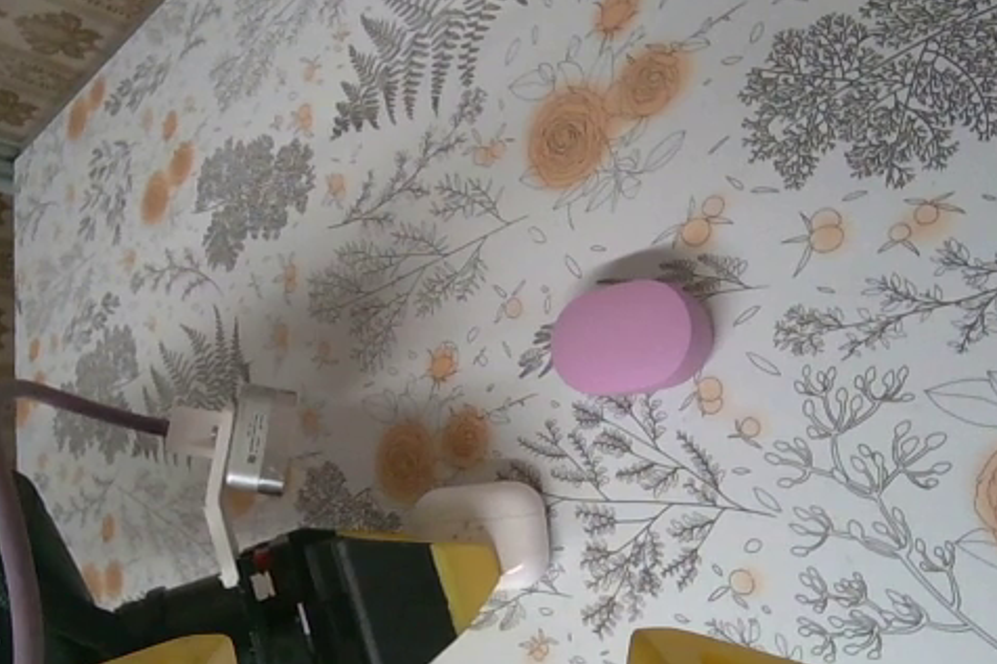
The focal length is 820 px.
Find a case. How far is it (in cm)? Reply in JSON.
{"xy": [499, 522], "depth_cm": 34.1}
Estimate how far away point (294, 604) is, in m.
0.29
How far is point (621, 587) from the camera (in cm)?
32.1
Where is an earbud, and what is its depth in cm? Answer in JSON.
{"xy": [631, 334], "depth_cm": 30.0}
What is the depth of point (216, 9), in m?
0.57
